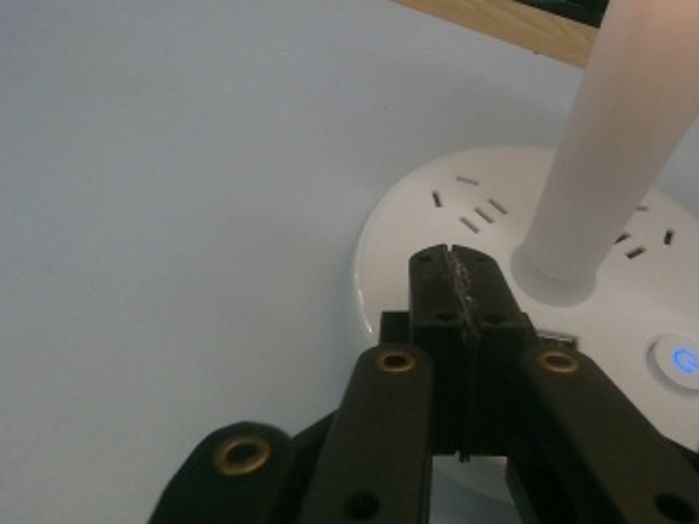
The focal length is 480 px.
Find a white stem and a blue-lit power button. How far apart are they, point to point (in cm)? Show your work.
White stem: at (628, 132), depth ≈ 8.8 cm
Blue-lit power button: at (684, 361), depth ≈ 11.9 cm
Offset across the image ≈ 5.7 cm
Depth offset = 11.9 - 8.8 = 3.1 cm
Total distance = √(offset across the image² + depth offset²) = √(5.7² + 3.1²) = 6.5 cm
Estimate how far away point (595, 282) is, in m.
0.131
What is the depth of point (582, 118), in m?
0.094
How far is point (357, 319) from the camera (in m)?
0.129
